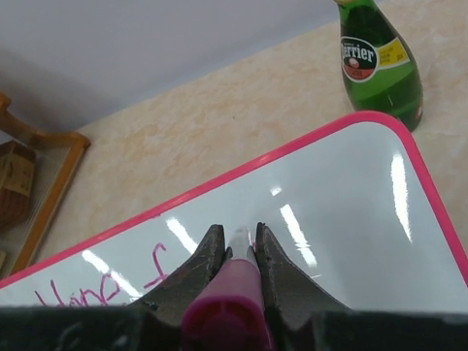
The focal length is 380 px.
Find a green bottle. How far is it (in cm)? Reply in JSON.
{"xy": [375, 47], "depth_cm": 31.1}
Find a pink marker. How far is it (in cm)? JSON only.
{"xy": [226, 318], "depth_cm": 6.7}
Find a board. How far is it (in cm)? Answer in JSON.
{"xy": [355, 202], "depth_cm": 20.3}
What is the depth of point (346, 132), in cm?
20.4
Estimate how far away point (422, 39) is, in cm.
45.0
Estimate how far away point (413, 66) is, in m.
0.34
